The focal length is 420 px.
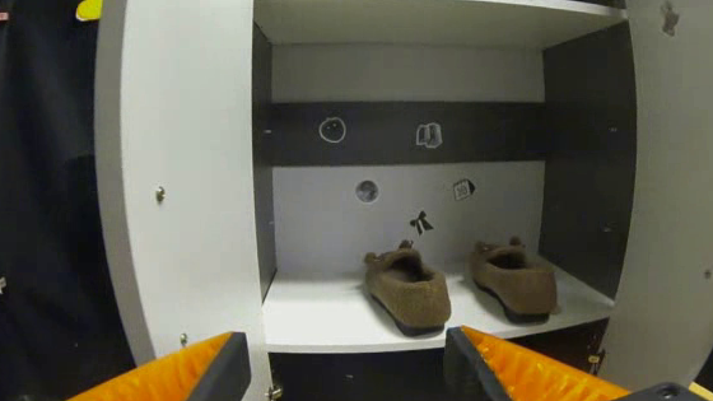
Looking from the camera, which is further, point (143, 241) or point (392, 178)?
point (392, 178)

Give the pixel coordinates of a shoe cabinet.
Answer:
[428,136]

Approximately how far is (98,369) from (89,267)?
30.3 cm

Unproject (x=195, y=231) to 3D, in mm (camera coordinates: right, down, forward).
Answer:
(-103, 25, 247)

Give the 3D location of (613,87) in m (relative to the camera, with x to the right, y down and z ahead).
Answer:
(0.366, -0.166, 0.471)

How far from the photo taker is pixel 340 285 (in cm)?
62.2

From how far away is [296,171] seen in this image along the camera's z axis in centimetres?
67.4

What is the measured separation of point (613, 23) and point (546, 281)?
40.5cm

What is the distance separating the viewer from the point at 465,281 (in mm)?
618

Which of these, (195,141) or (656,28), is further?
(656,28)

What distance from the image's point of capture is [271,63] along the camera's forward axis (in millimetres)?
629

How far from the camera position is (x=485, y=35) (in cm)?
57.2

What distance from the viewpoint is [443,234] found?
0.72 m

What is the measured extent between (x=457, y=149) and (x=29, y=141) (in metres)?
0.90

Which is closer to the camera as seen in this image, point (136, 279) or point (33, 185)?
point (136, 279)

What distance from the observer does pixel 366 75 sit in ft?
2.14

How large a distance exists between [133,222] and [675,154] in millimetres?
505

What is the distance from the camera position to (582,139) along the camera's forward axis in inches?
22.33
